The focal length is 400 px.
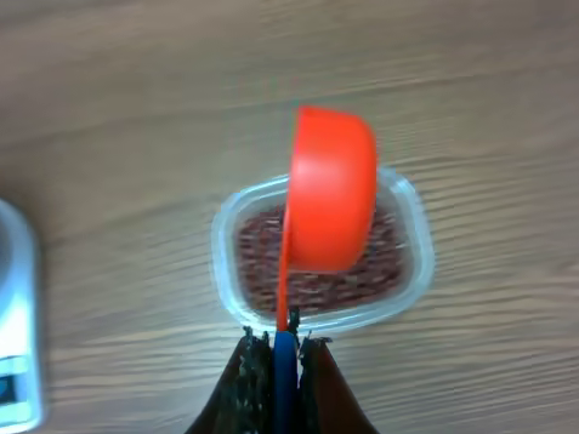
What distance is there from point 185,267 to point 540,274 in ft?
1.069

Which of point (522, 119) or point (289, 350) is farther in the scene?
point (522, 119)

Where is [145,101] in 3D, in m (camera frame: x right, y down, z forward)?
(-0.153, -0.123, 0.418)

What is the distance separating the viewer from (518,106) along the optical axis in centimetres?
39.3

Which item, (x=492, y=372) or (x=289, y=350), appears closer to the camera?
(x=289, y=350)

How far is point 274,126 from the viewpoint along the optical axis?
403 mm

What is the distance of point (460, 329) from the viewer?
0.344 meters

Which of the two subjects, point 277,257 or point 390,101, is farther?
point 390,101

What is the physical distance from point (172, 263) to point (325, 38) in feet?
0.941

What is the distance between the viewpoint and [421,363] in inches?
13.34

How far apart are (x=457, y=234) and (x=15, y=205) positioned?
1.419 feet

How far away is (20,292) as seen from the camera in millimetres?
349

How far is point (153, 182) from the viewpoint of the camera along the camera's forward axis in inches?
15.52

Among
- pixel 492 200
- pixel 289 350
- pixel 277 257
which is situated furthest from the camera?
pixel 492 200

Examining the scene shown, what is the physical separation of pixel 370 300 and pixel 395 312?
0.034 metres

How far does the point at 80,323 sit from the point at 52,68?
280 millimetres

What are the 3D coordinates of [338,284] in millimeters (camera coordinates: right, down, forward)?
(39, 54, 314)

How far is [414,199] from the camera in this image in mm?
300

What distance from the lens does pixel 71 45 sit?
1.448 ft

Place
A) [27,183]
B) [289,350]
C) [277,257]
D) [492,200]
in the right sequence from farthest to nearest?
[27,183] > [492,200] > [277,257] > [289,350]

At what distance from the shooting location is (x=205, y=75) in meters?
0.422

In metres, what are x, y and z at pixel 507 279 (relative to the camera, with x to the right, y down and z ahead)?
(0.198, 0.056, 0.352)

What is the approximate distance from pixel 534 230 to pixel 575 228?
0.126ft
